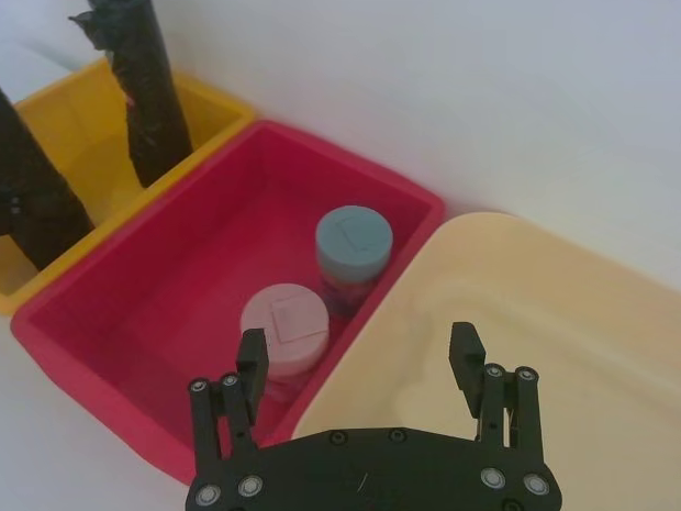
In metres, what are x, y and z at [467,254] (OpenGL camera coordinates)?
(0.097, 0.001, -0.331)

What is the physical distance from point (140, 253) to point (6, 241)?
0.141m

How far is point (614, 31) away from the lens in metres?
0.205

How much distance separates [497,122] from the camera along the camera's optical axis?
0.271 m

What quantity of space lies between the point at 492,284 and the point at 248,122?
0.242 metres

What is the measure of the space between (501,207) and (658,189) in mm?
95

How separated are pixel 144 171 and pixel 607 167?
35.6 cm

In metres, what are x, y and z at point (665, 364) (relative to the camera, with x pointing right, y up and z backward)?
(0.234, -0.078, -0.306)

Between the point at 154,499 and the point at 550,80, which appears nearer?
the point at 550,80

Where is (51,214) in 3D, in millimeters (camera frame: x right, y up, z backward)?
(-210, 30, -311)

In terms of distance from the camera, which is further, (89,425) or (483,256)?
(483,256)

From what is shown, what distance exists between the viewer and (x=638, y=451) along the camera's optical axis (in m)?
0.284

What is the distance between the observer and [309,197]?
0.388m

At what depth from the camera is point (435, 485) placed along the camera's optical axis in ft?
0.331

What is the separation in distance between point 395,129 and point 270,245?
0.141 m

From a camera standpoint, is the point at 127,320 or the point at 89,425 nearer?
the point at 89,425

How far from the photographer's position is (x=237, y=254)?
36.5cm

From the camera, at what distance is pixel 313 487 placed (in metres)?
0.102

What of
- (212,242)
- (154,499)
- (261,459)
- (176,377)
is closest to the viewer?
(261,459)

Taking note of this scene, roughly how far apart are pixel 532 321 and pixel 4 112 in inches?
15.23

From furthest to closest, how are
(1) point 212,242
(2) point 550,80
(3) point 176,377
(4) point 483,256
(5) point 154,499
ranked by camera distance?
(1) point 212,242
(4) point 483,256
(3) point 176,377
(5) point 154,499
(2) point 550,80

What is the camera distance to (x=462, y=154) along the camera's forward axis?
0.302 m

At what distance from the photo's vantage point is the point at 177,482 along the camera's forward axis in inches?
10.49
